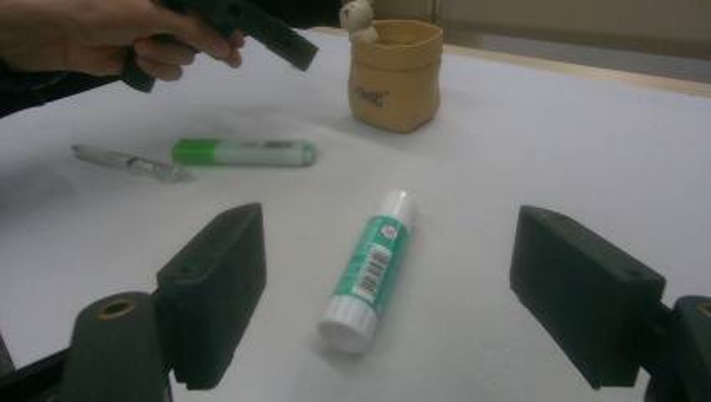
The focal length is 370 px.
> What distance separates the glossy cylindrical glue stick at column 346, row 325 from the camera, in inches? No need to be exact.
Roughly 6 in.
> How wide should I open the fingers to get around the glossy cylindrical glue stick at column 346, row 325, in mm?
Best guess: 24 mm.
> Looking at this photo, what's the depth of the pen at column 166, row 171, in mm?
Somewhere near 300 mm.
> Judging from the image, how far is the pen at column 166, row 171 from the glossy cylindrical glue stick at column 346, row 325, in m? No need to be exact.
About 0.22 m apart.
